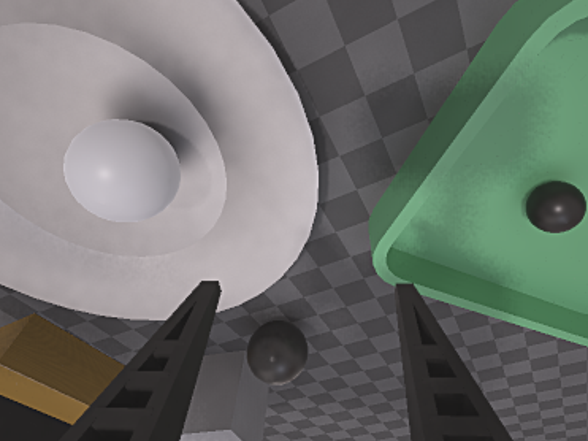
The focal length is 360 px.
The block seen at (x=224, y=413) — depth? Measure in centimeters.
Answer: 25.7 centimeters
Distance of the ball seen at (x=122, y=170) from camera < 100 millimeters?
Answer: no
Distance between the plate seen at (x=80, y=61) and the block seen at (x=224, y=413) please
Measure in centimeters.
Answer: 22.7 centimeters
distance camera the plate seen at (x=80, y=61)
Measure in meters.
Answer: 0.156 meters
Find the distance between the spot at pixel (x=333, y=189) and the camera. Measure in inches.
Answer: 7.4 inches
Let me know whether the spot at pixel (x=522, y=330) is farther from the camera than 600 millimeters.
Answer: no
